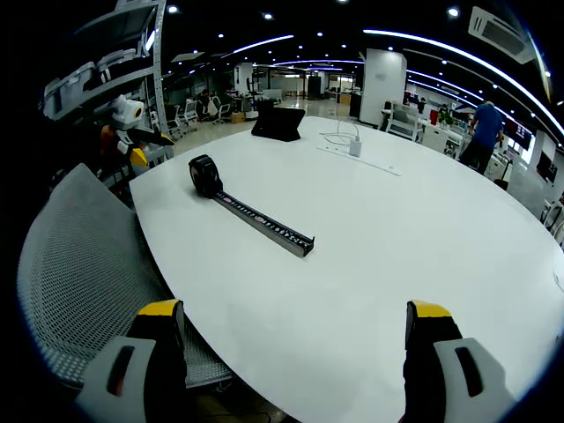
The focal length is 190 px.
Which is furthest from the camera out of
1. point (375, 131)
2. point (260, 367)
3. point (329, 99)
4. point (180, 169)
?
point (329, 99)

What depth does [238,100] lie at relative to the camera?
174.38 inches

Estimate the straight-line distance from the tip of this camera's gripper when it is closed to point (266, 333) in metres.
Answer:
0.096

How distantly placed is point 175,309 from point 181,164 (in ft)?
2.042

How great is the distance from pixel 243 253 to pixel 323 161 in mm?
384

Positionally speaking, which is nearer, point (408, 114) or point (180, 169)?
point (180, 169)

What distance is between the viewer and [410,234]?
0.981ft

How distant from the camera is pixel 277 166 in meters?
0.506

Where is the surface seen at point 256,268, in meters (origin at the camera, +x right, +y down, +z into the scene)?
(-0.046, 0.073, 0.254)

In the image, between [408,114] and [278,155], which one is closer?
[278,155]

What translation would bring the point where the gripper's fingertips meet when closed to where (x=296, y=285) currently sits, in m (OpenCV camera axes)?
(0.005, 0.028, 0.108)

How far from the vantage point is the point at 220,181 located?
15.27 inches

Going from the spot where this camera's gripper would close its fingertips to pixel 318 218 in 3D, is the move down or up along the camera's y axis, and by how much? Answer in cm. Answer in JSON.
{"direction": "up", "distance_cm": 5.7}

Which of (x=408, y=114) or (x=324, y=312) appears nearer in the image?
(x=324, y=312)

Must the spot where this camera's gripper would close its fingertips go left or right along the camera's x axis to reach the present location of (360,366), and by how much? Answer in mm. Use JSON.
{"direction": "right", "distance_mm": 74}

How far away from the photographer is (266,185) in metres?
0.428

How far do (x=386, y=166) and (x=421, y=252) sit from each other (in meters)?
0.357

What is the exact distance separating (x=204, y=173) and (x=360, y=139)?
69.8 centimetres

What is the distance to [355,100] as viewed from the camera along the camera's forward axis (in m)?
4.825

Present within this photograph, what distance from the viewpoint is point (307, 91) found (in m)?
5.407

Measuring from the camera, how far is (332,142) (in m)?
0.701

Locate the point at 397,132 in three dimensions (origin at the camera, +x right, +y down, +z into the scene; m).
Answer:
(1.752, -1.357, 2.447)

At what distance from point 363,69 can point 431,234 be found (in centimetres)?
605.2

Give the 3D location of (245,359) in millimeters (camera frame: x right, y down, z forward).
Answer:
(-48, 156, 155)

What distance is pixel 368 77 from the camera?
13.126 ft

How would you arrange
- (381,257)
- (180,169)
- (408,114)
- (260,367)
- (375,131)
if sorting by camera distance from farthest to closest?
(408,114), (375,131), (180,169), (381,257), (260,367)

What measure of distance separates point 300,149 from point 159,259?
54.5cm
